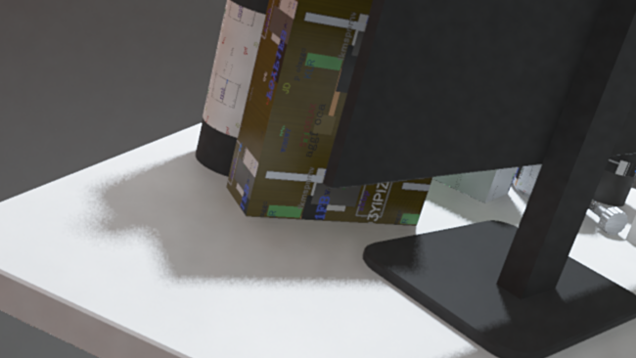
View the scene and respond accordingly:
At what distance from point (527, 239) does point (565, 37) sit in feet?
0.534

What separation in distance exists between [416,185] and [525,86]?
0.654 feet

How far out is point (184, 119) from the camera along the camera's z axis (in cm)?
281.0

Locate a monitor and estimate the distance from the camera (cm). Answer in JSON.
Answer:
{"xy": [528, 98], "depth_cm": 57.2}

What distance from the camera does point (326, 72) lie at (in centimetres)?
65.5

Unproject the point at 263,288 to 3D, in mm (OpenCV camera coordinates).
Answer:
(-39, 78, 580)

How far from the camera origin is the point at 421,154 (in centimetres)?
51.2

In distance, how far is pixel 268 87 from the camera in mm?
659

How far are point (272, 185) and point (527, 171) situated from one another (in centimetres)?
36.5

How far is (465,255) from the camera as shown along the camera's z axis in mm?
701

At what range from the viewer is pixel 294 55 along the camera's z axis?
638mm

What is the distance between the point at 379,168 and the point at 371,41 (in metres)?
0.086

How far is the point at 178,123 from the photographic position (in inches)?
108.56

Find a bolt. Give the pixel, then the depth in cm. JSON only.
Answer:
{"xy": [610, 218], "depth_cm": 86.8}

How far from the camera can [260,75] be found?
0.676 meters

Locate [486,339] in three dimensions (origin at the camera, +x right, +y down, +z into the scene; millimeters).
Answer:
(120, 115, 575)
